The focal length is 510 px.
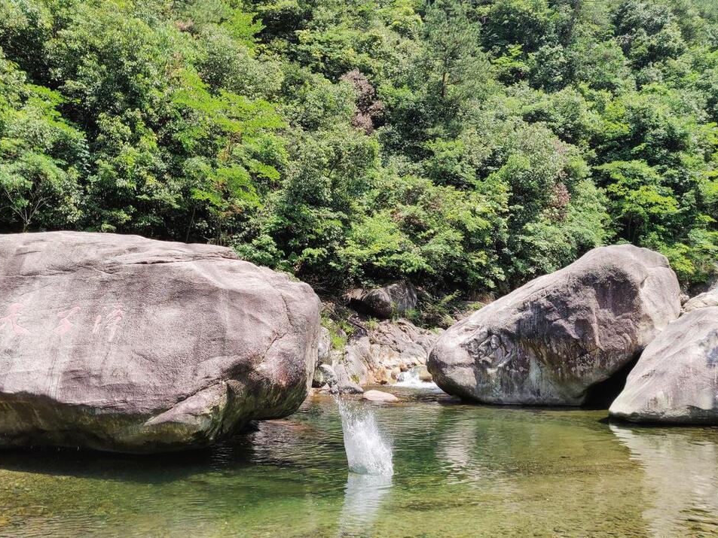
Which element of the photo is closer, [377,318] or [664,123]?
[377,318]

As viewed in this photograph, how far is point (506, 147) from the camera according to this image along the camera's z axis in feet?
89.9

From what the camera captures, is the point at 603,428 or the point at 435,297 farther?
the point at 435,297

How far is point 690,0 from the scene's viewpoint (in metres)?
44.9

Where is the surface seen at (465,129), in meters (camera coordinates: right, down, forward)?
(6.22, -8.18, 29.82)

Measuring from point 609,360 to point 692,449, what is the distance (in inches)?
172

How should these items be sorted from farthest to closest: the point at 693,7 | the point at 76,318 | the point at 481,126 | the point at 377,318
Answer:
the point at 693,7 → the point at 481,126 → the point at 377,318 → the point at 76,318

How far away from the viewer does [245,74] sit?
932 inches

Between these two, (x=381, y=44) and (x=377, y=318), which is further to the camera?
(x=381, y=44)

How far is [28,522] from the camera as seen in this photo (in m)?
5.25

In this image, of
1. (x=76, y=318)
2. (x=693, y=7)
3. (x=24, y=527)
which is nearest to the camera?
(x=24, y=527)

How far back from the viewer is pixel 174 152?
19.5 metres

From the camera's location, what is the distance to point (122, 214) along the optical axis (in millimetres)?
17014

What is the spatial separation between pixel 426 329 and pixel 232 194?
9966mm

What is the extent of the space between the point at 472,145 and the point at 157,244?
22.7 metres

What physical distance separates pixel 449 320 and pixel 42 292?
17.8 meters

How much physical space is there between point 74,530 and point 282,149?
18403 mm

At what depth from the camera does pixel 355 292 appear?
21.9m

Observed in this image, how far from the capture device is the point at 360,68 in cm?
3385

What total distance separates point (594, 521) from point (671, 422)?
656 cm

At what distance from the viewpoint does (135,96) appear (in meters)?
19.4

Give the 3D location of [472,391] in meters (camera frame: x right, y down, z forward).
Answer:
(3.19, 3.45, 14.29)

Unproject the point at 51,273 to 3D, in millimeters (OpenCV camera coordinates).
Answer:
(-4734, 69, 7683)
